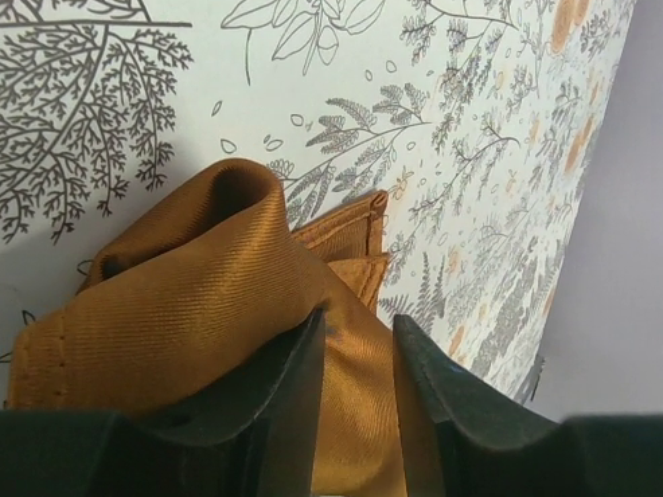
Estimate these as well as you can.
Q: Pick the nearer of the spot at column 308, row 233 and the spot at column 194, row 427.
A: spot at column 194, row 427
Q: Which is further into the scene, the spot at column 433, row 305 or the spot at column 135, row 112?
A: spot at column 433, row 305
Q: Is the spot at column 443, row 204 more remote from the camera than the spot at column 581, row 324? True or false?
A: False
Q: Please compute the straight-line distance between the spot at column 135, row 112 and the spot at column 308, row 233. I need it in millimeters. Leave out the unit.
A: 69
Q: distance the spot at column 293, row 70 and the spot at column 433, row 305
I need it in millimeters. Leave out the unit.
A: 178
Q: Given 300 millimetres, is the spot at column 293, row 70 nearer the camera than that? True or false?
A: True
